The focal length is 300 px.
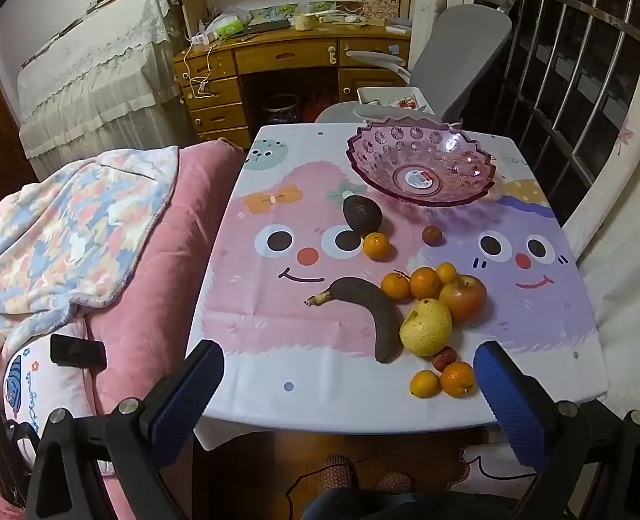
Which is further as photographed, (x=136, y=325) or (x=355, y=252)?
(x=136, y=325)

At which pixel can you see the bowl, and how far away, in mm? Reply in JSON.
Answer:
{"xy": [420, 163], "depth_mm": 570}

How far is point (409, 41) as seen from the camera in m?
1.027

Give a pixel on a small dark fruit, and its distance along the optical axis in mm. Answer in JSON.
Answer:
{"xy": [431, 235], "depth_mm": 443}

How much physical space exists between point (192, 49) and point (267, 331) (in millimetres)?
1525

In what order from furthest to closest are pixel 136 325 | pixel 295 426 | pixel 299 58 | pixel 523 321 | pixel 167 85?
pixel 167 85
pixel 299 58
pixel 136 325
pixel 523 321
pixel 295 426

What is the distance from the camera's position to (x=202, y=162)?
0.833 metres

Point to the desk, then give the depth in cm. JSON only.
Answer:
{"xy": [249, 396], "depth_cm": 35.4}

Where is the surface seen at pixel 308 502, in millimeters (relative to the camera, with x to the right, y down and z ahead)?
(-59, 805, 749)

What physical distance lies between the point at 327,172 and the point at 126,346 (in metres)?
0.575

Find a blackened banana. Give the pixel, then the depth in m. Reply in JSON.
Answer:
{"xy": [384, 315], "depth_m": 0.375}

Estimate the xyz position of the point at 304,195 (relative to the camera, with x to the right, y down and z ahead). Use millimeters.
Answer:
(-30, -118, 544)

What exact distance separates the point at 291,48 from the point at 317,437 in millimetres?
1585

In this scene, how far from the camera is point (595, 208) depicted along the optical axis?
33.5 cm

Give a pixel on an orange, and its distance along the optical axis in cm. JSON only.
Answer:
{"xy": [376, 246], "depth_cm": 43.0}

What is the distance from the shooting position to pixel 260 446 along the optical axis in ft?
2.871

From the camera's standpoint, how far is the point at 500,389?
0.265 ft

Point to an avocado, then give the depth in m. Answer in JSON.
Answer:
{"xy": [362, 214], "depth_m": 0.445}

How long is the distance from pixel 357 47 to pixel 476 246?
113.4cm

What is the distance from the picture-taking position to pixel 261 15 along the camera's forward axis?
1.328 m

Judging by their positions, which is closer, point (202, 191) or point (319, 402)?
point (319, 402)

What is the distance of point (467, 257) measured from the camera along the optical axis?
43.9 cm

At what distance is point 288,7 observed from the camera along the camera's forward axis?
1.293 m
